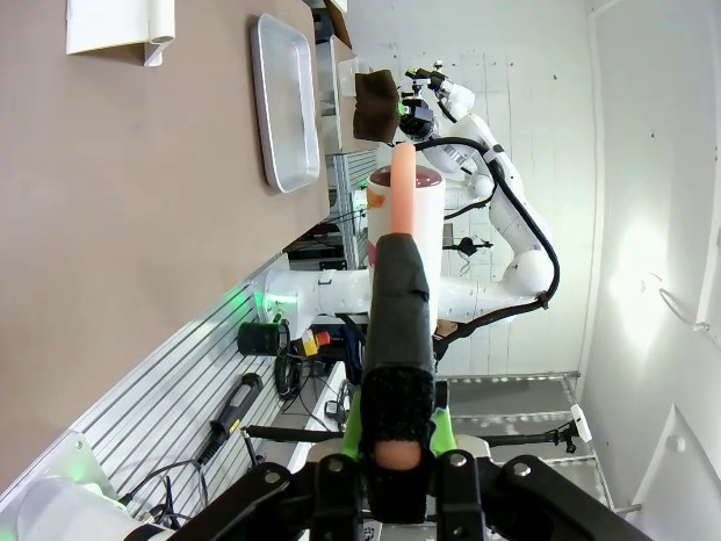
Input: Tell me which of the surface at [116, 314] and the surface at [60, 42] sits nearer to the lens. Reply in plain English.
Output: The surface at [60, 42] is in front.
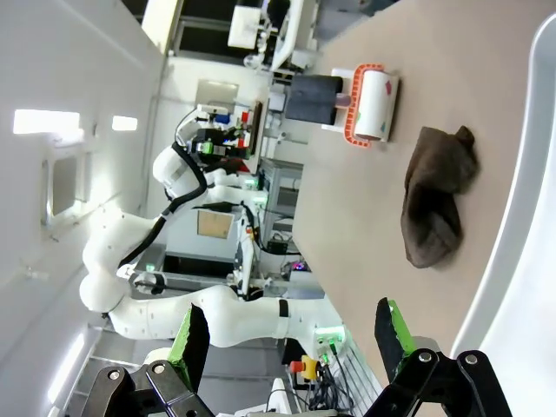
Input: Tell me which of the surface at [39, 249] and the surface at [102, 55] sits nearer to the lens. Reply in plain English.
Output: The surface at [39, 249] is in front.
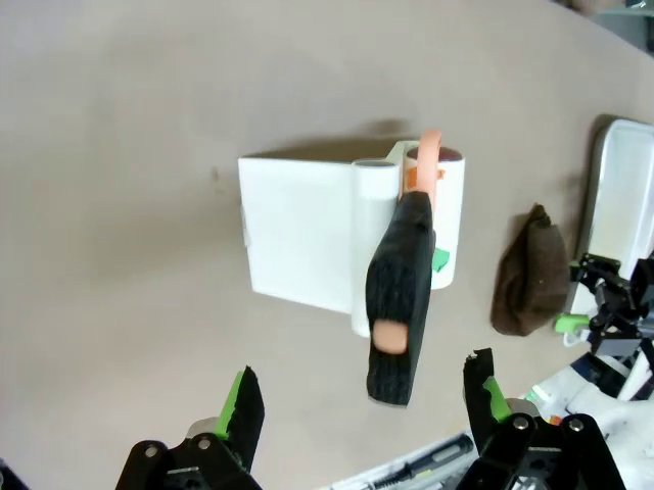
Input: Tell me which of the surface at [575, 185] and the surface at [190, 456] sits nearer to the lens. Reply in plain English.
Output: The surface at [190, 456] is in front.
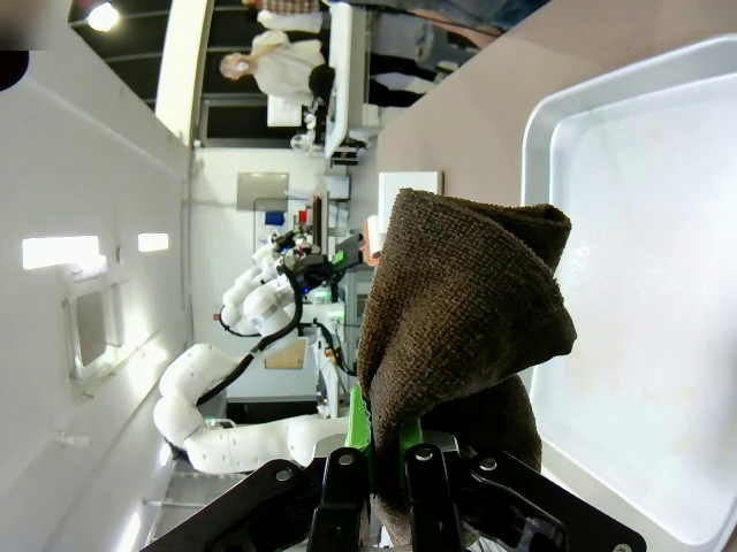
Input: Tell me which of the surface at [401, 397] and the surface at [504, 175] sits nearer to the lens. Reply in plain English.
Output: The surface at [401, 397] is in front.
